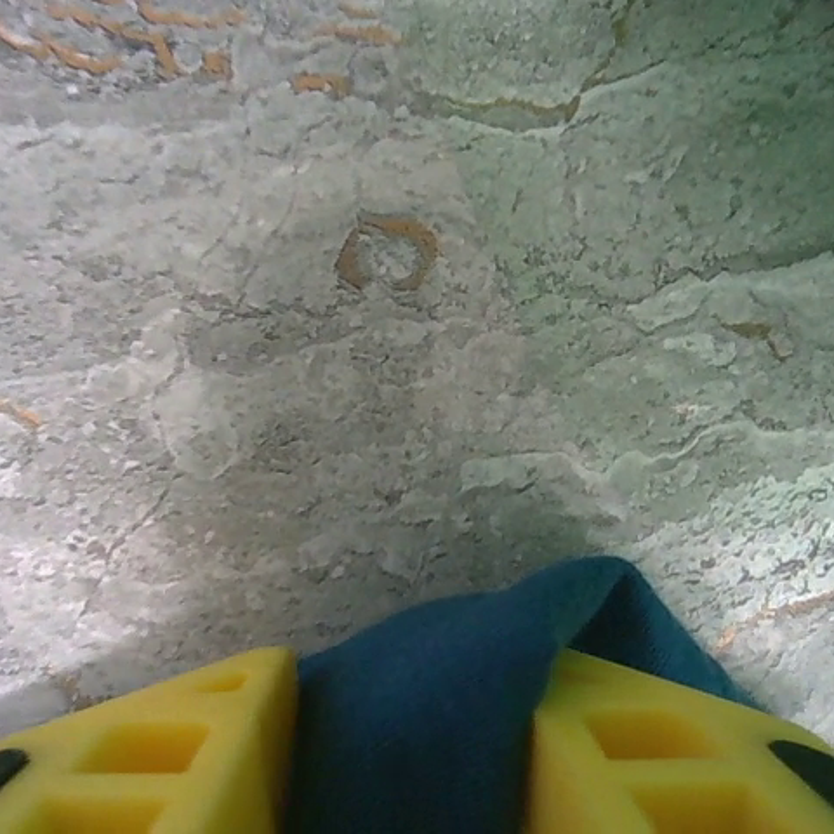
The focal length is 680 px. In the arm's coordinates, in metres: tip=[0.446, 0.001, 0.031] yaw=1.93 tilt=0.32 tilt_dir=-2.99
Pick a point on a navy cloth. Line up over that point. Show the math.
Navy cloth: pixel (593, 608)
Spot straight below the gripper: (395, 674)
Offset right in the image ≈ 0.027 m
Offset up in the image ≈ 0.009 m
Image right, in the arm's axes = (cos(yaw), sin(yaw)) = (cos(1.93), sin(1.93)) = (-0.352, 0.936)
Image up, in the arm's axes = (-sin(yaw), cos(yaw)) = (-0.936, -0.352)
Move = offset right · image right + offset up · image up = 0.027 · (-0.352, 0.936) + 0.009 · (-0.936, -0.352) = (-0.018, 0.022) m
Target = tip + move = (0.446, 0.001) + (-0.018, 0.022) = (0.428, 0.023) m
Distance to move = √((-0.018)² + 0.022²) = 0.028 m
Lined up already (within 0.02 m)? 0.028 ≥ 0.02, so no
